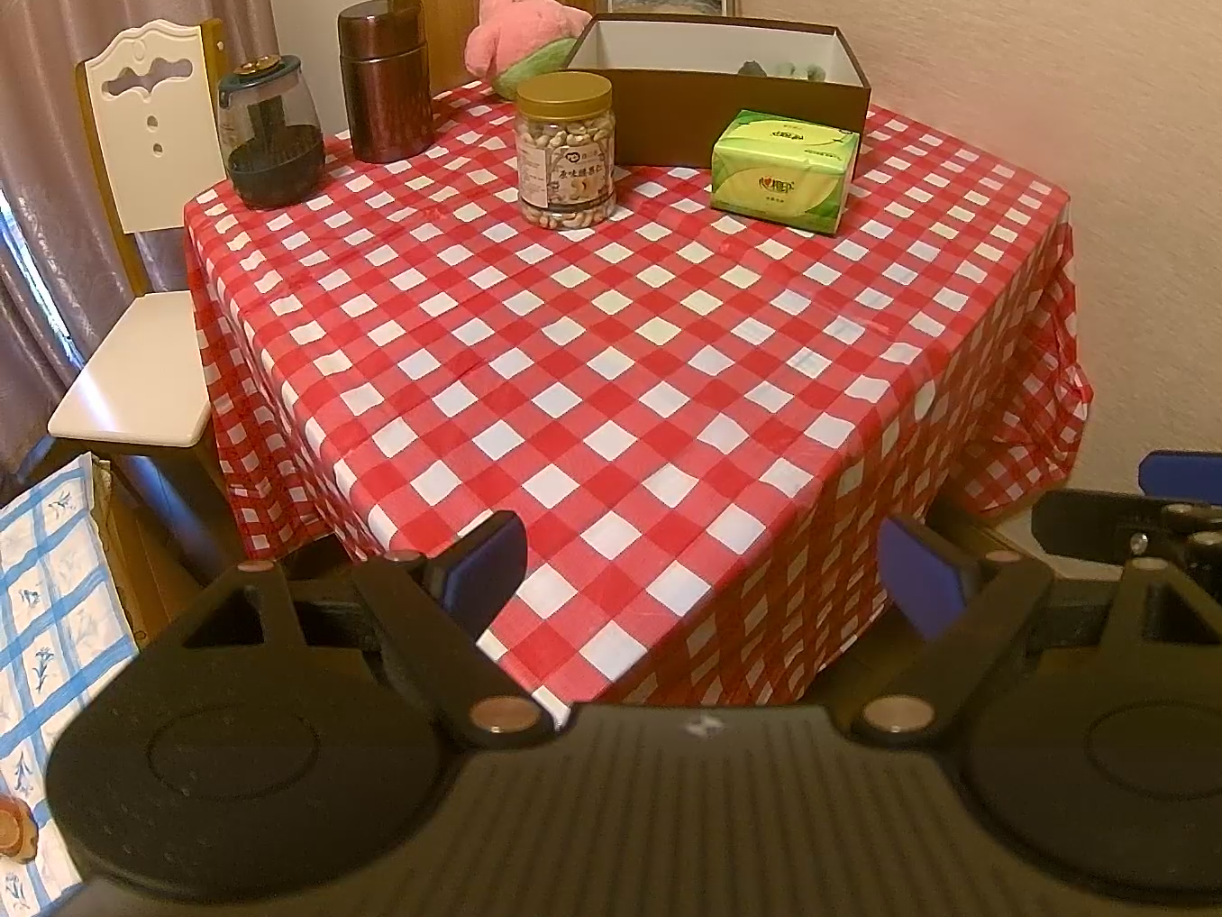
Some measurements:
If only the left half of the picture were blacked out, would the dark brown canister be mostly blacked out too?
yes
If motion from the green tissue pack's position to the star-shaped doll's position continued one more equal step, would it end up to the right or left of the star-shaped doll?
left
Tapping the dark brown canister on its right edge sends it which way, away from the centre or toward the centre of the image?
away from the centre
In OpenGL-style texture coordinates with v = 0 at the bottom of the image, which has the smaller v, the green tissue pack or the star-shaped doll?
the green tissue pack
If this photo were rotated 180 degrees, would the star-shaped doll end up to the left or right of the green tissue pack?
right
